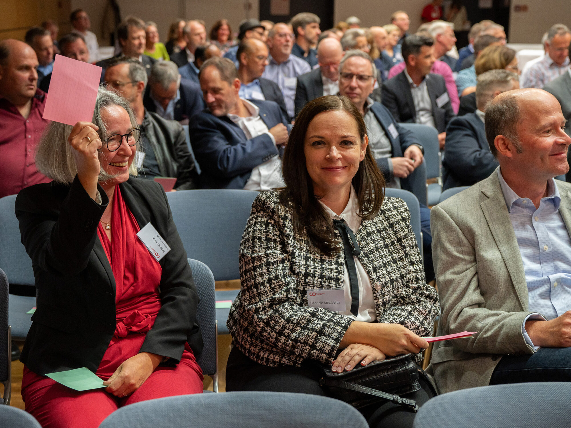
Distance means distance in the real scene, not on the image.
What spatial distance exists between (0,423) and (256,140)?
2.60 meters

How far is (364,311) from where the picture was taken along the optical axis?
2036 millimetres

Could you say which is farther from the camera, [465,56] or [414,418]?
[465,56]

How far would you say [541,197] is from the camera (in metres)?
2.15

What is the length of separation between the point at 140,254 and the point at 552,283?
1304mm

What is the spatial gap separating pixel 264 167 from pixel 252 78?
211 centimetres

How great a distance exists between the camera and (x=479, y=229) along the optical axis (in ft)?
6.70

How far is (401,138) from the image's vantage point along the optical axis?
13.0ft

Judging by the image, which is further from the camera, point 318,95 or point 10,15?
point 10,15

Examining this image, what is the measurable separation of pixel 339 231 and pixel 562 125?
82cm

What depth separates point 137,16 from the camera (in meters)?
15.6

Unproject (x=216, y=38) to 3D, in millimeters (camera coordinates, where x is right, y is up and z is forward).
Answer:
(-1199, 3051, 11124)

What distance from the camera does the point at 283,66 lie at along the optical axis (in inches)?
296

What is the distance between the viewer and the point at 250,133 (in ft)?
12.4

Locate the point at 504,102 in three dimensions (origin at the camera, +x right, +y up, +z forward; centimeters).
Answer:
(74, 38, 217)

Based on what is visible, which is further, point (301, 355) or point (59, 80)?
point (301, 355)

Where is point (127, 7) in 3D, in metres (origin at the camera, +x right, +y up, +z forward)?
(-3.81, 4.97, 15.46)

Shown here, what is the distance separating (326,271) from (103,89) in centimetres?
90

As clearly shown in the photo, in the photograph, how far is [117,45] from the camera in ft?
35.2

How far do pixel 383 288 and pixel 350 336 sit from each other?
220 millimetres

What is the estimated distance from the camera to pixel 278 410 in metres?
1.23

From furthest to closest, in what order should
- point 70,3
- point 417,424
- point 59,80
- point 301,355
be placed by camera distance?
point 70,3 > point 301,355 > point 59,80 > point 417,424

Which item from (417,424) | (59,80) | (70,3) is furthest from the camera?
(70,3)
